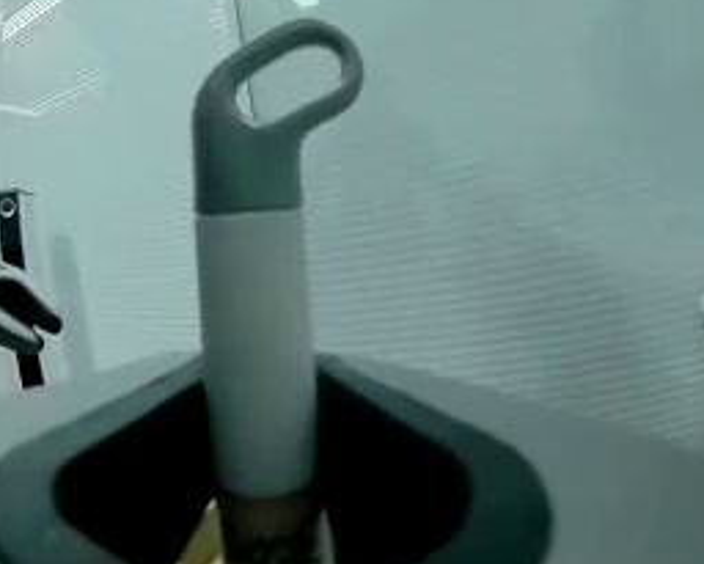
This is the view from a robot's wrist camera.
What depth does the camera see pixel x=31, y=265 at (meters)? About 0.955 m.
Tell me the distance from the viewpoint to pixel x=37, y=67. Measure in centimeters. About 101.8 cm.
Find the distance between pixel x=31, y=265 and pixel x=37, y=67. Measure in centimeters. About 69.6 cm.
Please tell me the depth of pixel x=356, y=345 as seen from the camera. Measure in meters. About 0.909 m.
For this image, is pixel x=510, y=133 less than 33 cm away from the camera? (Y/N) N.
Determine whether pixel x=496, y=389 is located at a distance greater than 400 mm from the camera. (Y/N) Y.
